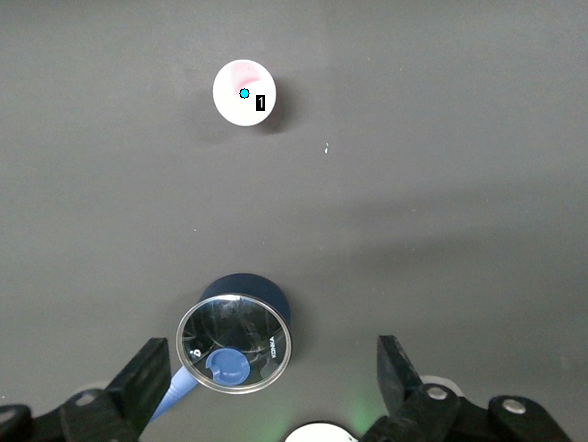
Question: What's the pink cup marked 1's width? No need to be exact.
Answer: 77 mm

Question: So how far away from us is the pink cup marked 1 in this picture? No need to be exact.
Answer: 501 mm

